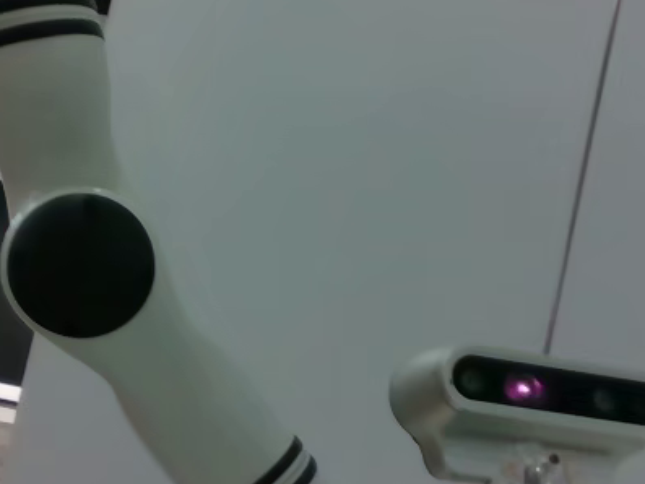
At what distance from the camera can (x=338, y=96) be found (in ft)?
2.405

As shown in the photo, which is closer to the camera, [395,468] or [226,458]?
[226,458]

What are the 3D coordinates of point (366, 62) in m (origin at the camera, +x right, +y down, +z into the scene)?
(0.032, -0.133, 0.735)

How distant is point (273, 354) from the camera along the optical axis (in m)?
0.715

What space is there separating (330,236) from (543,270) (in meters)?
0.153

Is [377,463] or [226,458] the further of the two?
[377,463]

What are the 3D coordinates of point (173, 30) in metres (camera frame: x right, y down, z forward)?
(-0.113, -0.161, 0.747)

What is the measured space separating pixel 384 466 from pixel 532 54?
31.6 centimetres

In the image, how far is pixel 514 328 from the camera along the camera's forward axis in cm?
70.4

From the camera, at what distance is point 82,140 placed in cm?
42.1

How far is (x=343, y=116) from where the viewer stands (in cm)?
73.1

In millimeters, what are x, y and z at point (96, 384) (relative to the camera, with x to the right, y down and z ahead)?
(-169, 107, 729)

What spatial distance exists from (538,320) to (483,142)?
13.4cm

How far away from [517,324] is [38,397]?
35.7 centimetres

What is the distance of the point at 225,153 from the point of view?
0.734 metres

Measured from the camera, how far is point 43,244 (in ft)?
1.310

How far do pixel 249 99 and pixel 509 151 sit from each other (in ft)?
0.637

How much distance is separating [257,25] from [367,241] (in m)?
0.183

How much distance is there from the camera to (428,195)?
0.720m

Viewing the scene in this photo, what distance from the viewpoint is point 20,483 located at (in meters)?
0.722

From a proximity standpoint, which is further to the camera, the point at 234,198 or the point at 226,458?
the point at 234,198
